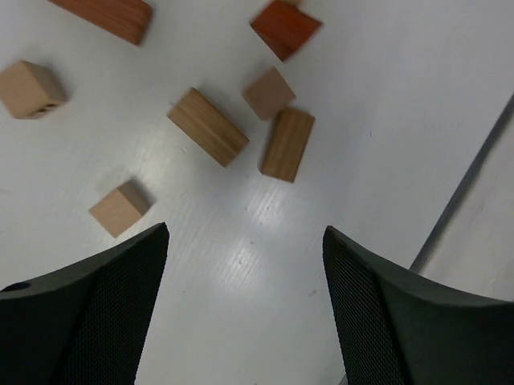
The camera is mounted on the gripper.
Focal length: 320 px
Looking at this image, if the gripper moves 7.8 cm forward, will the fingertips travel beyond the tan bar? -> nope
As pictured, are the gripper fingers to the right or the left of the small tan cube at (119, 208)? -> right
In this photo, would you say the small tan cube at (119, 208) is down or up from the tan bar? -> down
Would you say the claw sits to the left of the tan bar? -> nope
